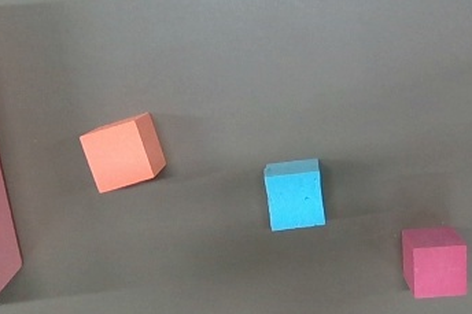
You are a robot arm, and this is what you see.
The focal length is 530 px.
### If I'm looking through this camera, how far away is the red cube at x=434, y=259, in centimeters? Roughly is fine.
57

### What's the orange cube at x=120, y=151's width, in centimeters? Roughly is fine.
8

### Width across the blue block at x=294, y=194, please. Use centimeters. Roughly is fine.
6

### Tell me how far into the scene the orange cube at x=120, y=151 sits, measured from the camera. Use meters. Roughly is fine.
0.54

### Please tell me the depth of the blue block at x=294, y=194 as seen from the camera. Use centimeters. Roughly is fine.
55

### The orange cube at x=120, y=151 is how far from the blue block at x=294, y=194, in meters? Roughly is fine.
0.18

